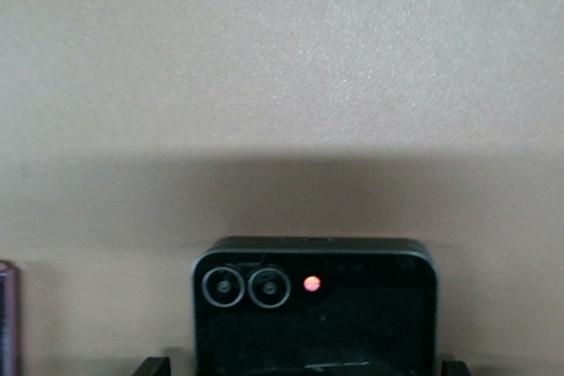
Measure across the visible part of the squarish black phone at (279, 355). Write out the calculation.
Real span ≈ 7.0 cm
Edge pixels: (195, 355), (435, 355)
Span in the image = 435 - 195 = 240 px
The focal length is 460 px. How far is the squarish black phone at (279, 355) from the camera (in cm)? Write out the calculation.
Depth = focal length × real span / span in the image = 460 × 7.0 / 240 = 13.4 cm
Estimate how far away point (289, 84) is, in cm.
13.6
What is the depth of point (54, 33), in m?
0.135
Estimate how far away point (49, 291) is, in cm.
14.8
